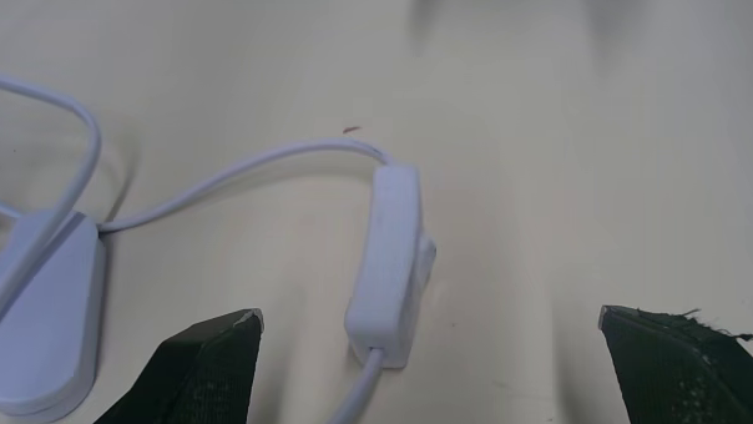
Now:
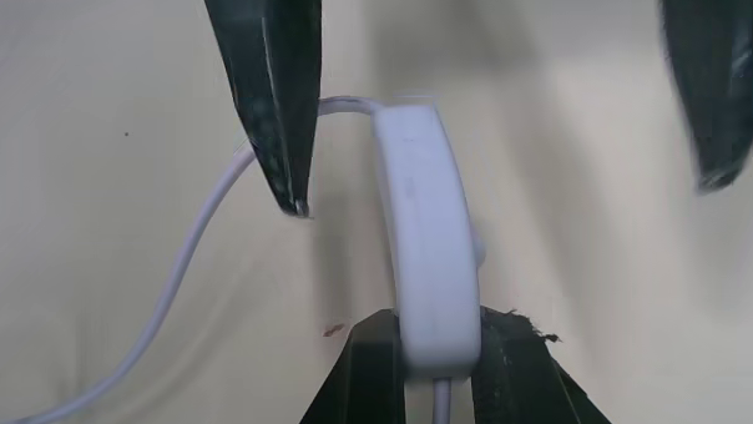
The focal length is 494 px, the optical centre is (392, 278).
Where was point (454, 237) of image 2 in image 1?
moved
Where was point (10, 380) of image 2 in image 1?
[83, 126]
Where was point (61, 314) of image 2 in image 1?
[137, 90]
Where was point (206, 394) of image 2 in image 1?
[240, 156]
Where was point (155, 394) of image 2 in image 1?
[198, 150]
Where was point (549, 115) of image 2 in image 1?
[577, 24]
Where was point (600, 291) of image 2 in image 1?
[576, 139]
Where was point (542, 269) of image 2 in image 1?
[535, 120]
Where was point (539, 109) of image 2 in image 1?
[570, 19]
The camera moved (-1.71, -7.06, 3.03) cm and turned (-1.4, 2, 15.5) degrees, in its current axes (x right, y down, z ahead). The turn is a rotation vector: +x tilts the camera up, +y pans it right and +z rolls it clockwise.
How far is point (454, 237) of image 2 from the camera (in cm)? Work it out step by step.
Match in image 1: it moved, so can't triangulate
Estimated depth: about 8.1 cm
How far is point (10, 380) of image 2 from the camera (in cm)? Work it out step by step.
Match in image 1: (83, 126)
Lens distortion: too large to triangulate
Estimated depth: about 17.9 cm
